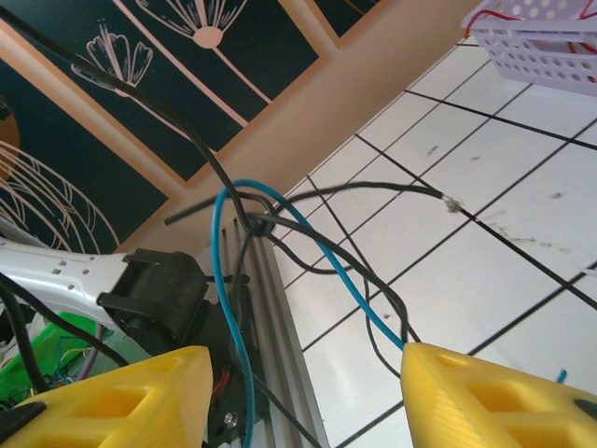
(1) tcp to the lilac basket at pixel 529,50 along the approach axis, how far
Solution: 30.7 centimetres
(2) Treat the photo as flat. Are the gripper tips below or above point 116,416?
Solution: Above
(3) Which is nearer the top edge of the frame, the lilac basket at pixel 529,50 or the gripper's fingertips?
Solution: The lilac basket at pixel 529,50
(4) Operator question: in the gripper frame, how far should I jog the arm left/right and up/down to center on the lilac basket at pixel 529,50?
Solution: Right 21.0 centimetres / up 6.8 centimetres
